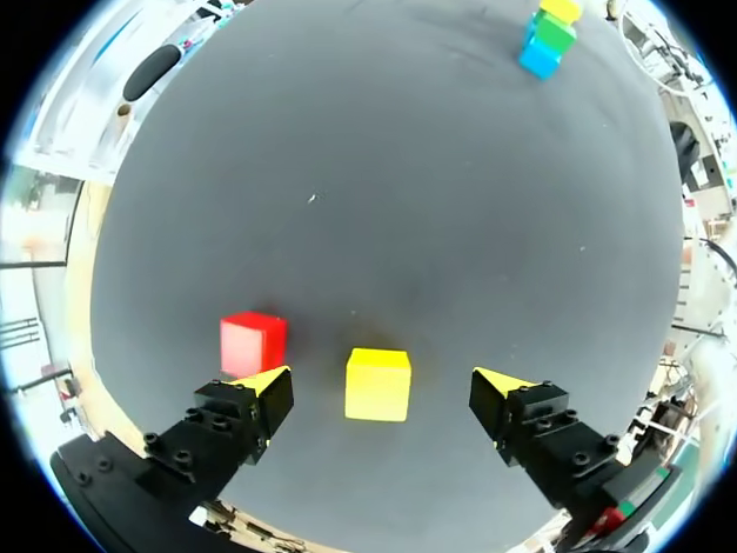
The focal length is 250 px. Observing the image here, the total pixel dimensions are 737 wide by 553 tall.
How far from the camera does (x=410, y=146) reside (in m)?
0.135

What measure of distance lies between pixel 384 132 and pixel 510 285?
0.123 m

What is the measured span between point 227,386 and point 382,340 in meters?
0.089

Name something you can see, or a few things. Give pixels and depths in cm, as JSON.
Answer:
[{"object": "red cube", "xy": [253, 341], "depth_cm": 11.3}, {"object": "table", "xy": [404, 205], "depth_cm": 13.7}, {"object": "loose yellow cube", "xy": [377, 387], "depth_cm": 10.7}]

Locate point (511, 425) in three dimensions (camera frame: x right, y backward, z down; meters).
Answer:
(0.048, -0.063, 0.051)

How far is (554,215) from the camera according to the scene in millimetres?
130

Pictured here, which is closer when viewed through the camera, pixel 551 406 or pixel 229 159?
pixel 551 406

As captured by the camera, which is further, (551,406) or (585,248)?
(585,248)

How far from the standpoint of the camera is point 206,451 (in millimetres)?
42

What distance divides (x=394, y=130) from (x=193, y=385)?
0.238 m

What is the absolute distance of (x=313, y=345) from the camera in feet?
0.464

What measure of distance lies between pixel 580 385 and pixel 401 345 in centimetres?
15.9

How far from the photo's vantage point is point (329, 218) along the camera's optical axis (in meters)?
0.139

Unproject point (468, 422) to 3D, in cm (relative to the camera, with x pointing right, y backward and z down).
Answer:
(6.7, -13.7, 10.0)

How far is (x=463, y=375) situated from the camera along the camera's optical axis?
137 mm

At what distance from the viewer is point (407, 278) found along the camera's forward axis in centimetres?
13.7

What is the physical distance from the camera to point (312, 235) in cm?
14.0
